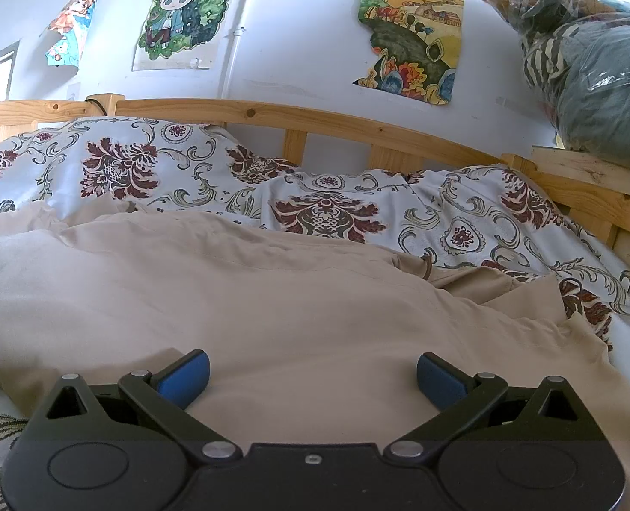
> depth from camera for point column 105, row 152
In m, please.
0.446m.
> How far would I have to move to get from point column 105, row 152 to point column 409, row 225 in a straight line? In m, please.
0.516m.
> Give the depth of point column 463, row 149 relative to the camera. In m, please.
0.639m.
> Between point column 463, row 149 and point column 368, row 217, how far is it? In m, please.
0.371m.
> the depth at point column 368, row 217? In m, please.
0.451m.
